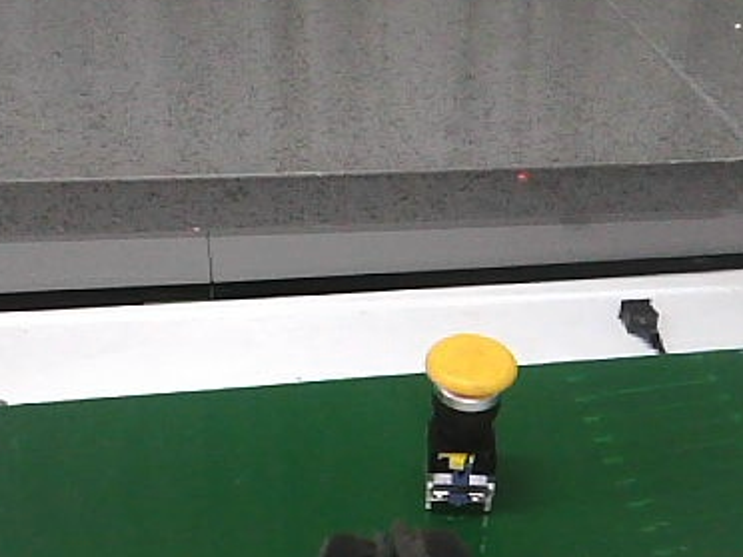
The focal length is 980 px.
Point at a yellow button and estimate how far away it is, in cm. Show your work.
Position in the image: (470, 366)
Endpoints: (426, 366), (516, 366)
Size in pixels = 516 - 426 = 90 px
True size: about 3.7 cm
Depth = focal length * true size / size in pixels = 980 * 3.7 / 90 = 40.3 cm
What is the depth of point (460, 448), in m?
0.421
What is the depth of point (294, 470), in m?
0.453
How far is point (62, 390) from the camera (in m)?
0.595
